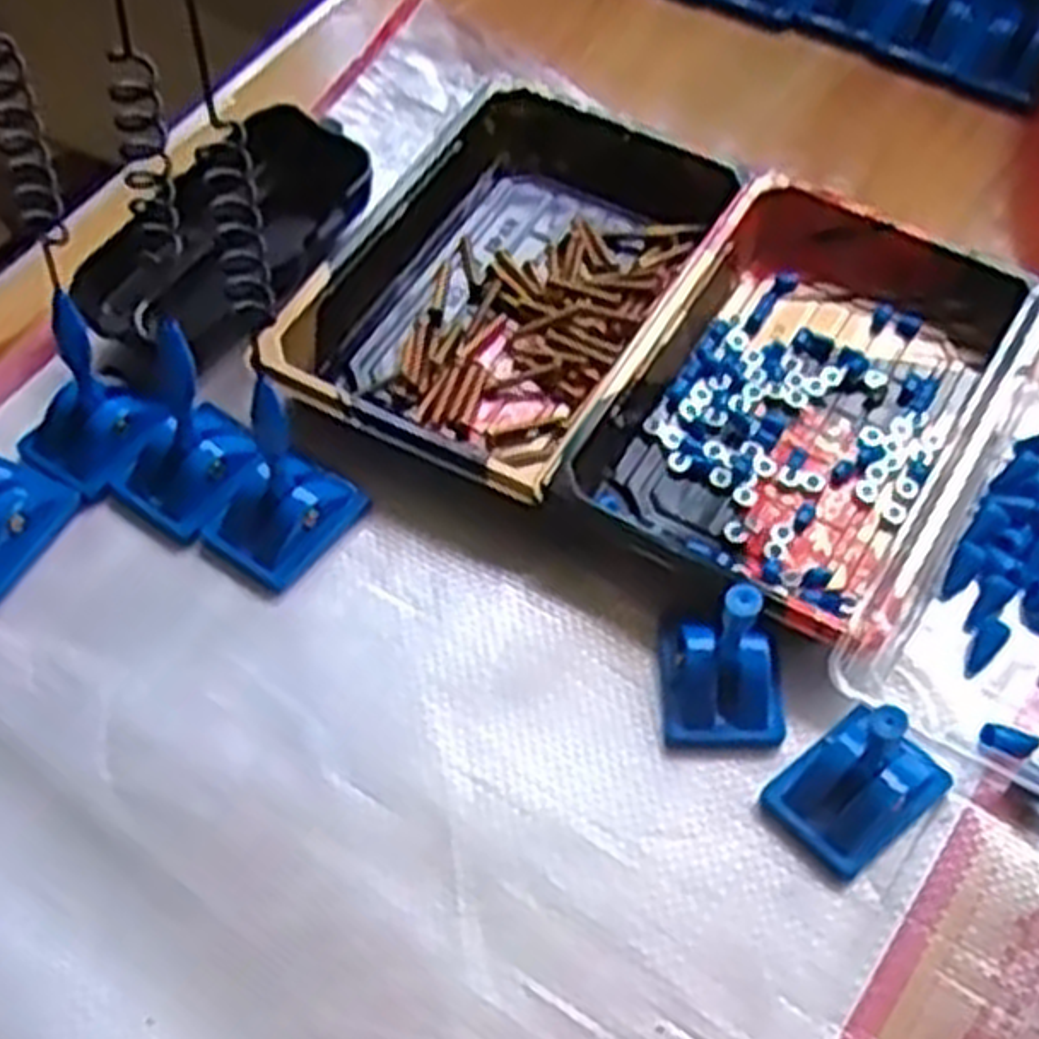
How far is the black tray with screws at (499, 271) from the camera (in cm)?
44.3
